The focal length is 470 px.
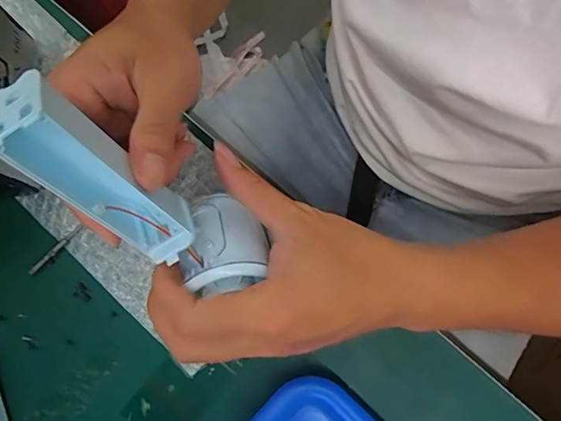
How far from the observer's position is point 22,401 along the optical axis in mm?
327

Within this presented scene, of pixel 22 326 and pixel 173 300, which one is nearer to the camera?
pixel 173 300

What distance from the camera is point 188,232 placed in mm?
234

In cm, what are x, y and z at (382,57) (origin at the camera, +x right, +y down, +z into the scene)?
(7.0, -10.5, 32.8)

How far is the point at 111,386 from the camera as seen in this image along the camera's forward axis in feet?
1.078

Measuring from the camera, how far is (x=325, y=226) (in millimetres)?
250

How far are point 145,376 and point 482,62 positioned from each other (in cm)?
29.7

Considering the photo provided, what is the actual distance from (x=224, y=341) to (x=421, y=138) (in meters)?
0.223

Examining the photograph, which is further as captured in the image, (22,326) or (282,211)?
(22,326)

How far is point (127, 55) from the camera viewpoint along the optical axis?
22.6cm

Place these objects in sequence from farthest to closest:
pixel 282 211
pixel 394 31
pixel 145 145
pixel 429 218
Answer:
pixel 429 218, pixel 394 31, pixel 282 211, pixel 145 145

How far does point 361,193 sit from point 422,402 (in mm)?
202

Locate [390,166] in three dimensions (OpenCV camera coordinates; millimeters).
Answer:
(96, -39, 422)

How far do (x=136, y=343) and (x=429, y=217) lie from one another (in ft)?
0.997

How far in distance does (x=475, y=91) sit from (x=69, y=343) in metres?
0.317

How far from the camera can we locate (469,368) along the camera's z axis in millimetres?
336

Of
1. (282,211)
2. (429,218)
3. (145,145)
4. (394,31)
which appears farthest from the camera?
(429,218)

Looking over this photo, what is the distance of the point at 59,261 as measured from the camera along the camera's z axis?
342 millimetres

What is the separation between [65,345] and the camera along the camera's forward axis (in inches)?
13.13

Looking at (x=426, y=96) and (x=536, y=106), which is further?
(x=426, y=96)

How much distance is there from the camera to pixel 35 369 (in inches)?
13.02

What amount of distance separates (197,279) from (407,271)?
107 millimetres

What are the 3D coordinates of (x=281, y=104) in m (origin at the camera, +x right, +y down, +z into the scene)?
(0.001, -0.114, 0.509)
